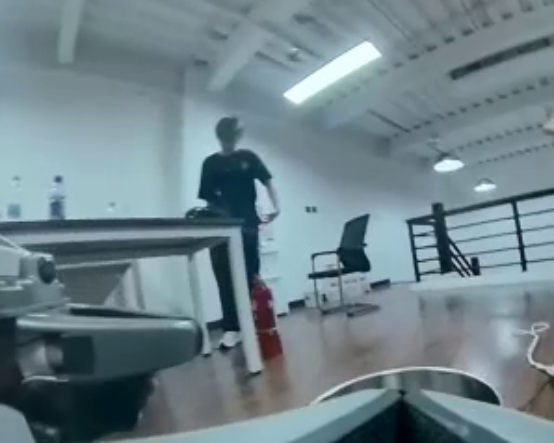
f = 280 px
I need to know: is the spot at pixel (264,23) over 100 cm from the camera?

yes

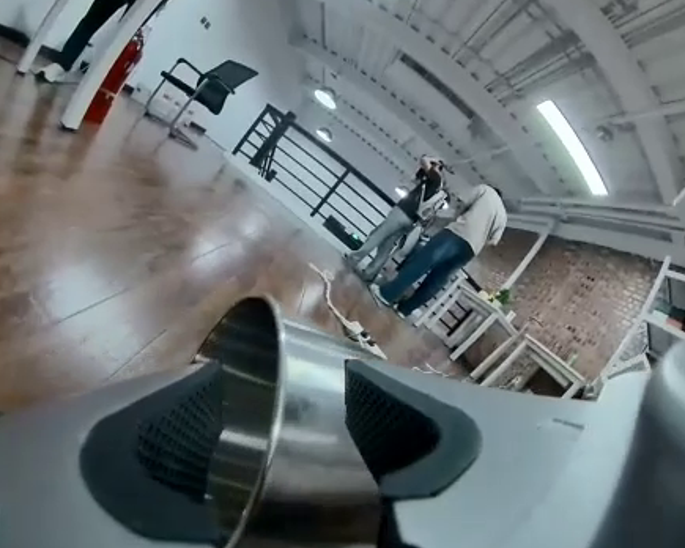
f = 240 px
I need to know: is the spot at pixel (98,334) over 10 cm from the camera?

yes

